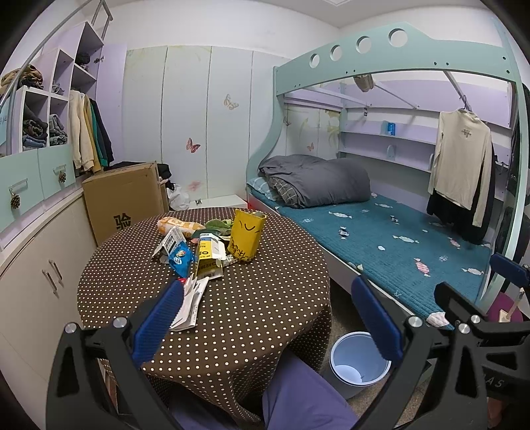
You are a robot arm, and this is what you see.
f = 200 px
Nudging the cardboard box at pixel <120, 197> so it sits further from the image's vertical centre line means moving it which way, left or right?
left
Would pulling the cardboard box at pixel <120, 197> to the left bring it closer to the centre of the photo?
no
